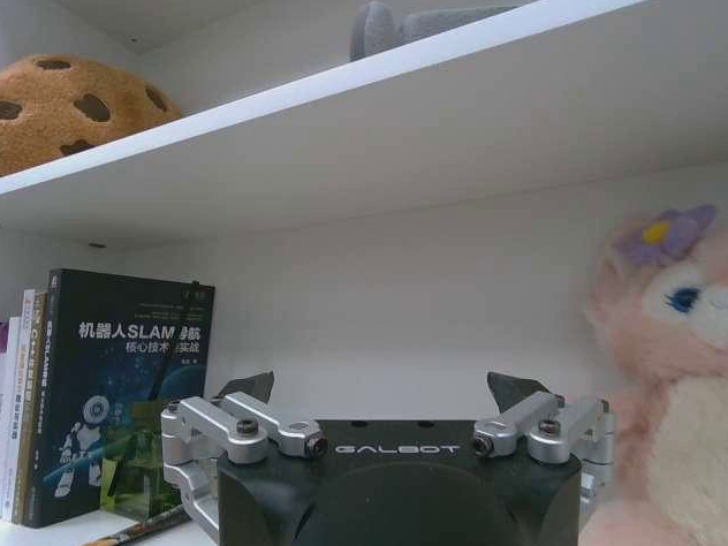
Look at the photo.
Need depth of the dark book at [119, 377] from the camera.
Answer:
0.510 meters.
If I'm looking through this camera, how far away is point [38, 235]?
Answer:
Roughly 0.601 meters from the viewpoint.
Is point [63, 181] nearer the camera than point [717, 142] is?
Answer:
no
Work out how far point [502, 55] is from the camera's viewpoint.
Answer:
0.239 meters from the camera.
